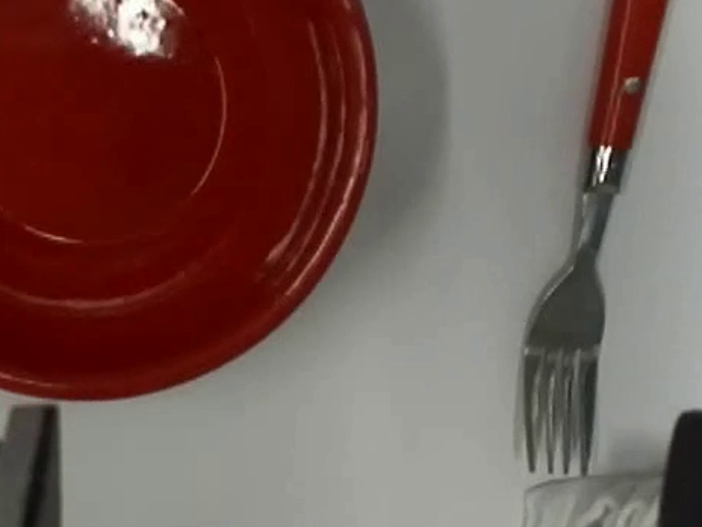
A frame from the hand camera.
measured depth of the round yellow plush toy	no round yellow plush toy in this image
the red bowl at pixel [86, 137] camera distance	34.6 cm
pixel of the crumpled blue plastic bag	not in the image
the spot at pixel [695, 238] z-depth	39.1 cm
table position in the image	[238, 502]
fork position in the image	[598, 177]
